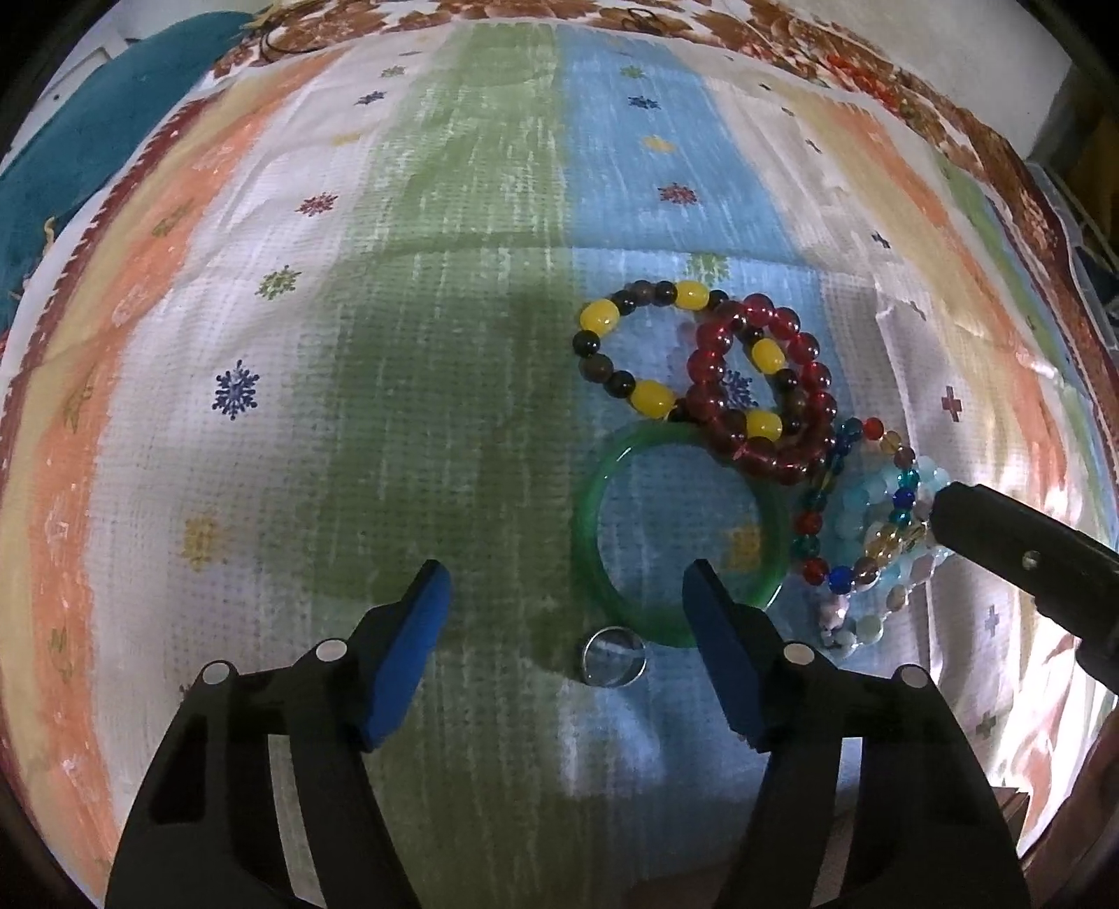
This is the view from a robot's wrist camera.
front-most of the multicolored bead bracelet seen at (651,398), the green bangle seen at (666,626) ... The green bangle.
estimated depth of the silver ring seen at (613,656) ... 11.7 cm.
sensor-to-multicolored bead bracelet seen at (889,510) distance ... 13.6 cm.
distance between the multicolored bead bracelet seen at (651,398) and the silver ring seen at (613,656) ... 8.4 cm.
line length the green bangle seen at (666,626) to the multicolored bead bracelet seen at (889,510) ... 10.4 cm.
